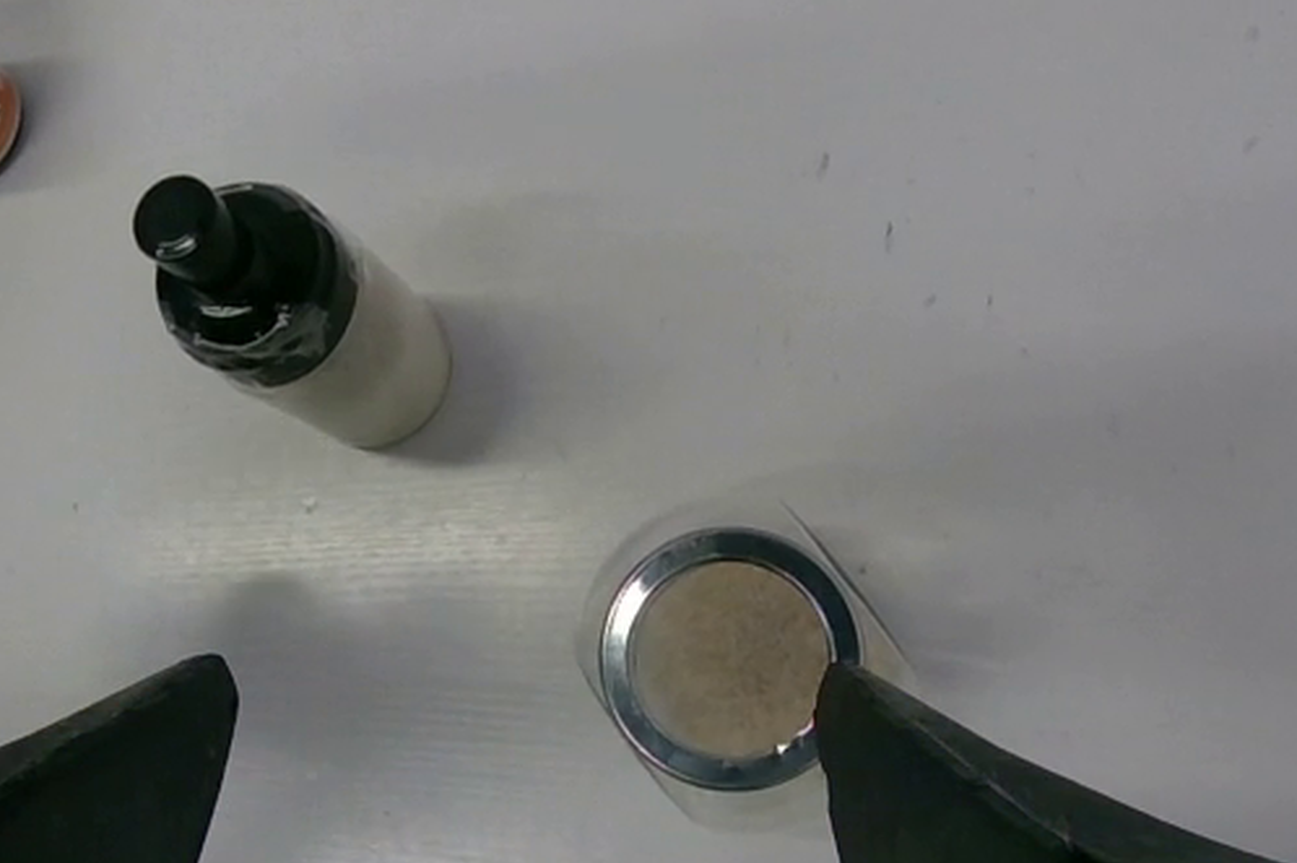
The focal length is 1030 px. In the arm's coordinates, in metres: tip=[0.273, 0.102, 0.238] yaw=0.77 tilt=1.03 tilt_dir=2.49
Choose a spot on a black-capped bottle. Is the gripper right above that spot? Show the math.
Black-capped bottle: pixel (279, 302)
Spot straight below the gripper: (657, 690)
Offset right in the picture ~ -0.104 m
Offset up in the picture ~ 0.111 m
Picture right, in the arm's axes = (cos(yaw), sin(yaw)) = (cos(0.77), sin(0.77)) = (0.718, 0.696)
Picture up, in the arm's axes = (-sin(yaw), cos(yaw)) = (-0.696, 0.718)
Move = offset right * picture right + offset up * picture up = -0.104 * (0.718, 0.696) + 0.111 * (-0.696, 0.718) = (-0.152, 0.007) m
Target = tip + move = (0.273, 0.102) + (-0.152, 0.007) = (0.121, 0.109) m
Length of the move = sqrt((-0.152)**2 + 0.007**2) = 0.152 m
Lined up (within 0.02 m)? 0.152 >= 0.02, so no
